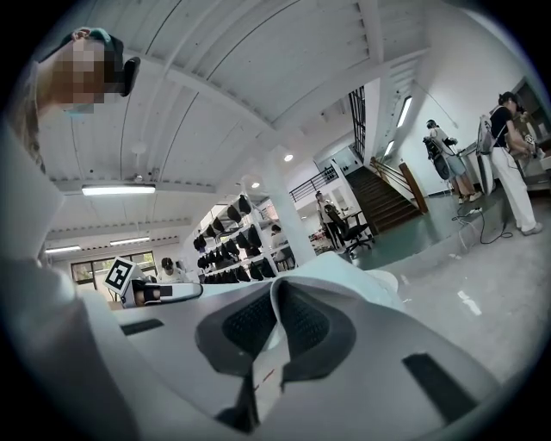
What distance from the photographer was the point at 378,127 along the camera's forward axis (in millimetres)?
2482

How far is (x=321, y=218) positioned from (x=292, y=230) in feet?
5.09

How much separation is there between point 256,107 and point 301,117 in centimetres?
69.5

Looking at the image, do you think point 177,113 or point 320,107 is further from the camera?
point 320,107

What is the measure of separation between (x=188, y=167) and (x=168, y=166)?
361 mm

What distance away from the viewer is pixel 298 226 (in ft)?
6.18

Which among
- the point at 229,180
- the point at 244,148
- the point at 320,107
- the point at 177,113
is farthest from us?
the point at 229,180

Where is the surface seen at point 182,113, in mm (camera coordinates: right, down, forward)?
(-1228, -1343, 1150)

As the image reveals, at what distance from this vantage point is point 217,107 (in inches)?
51.70

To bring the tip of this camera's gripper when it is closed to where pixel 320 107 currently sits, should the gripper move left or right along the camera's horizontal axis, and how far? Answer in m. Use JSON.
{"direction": "right", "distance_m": 0.638}

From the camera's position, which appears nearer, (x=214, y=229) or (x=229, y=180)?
(x=214, y=229)

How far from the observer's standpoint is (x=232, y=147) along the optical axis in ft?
6.95

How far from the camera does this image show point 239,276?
1.73 m

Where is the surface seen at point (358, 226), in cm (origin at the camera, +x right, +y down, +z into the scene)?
(155.9, 13.3, 234.0)

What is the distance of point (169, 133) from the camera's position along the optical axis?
51.21 inches

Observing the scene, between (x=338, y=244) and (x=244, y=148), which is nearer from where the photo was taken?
(x=244, y=148)

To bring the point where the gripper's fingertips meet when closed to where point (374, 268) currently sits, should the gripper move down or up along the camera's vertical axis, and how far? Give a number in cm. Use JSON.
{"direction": "down", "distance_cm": 59.1}

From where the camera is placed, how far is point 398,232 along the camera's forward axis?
6.861ft

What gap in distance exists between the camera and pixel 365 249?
2299mm

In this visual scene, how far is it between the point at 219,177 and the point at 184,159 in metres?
0.95

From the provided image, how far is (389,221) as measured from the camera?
2.80 metres

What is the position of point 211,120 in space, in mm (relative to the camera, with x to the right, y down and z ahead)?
(-950, -1391, 1451)

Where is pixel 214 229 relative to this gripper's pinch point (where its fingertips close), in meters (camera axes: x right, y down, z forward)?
(-1.094, 0.121, 1.992)

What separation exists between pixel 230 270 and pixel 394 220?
3.85 m

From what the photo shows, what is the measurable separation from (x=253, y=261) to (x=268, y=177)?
4.194 ft

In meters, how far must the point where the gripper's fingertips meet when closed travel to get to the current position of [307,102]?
2.39

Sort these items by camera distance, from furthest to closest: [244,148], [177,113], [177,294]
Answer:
1. [244,148]
2. [177,113]
3. [177,294]
